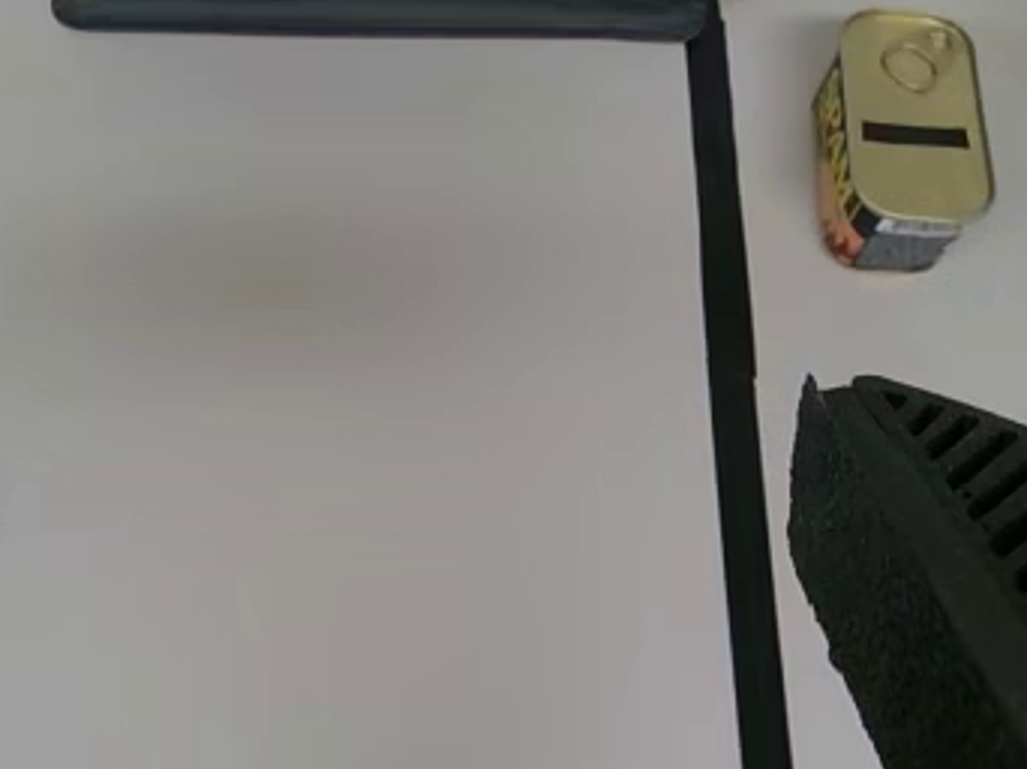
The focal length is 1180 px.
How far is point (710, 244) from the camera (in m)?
0.496
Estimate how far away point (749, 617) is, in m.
0.431
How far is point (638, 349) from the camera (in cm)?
47.5
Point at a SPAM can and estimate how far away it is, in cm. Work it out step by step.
Position in the image: (896, 112)
Edge pixels: (898, 12), (908, 267)
Size in pixels = sqrt((908 - 898)**2 + (267 - 12)**2) = 255 px
True size ~ 10.7 cm
Distance = focal length * true size / size in pixels = 1180 * 10.7 / 255 = 49.5 cm
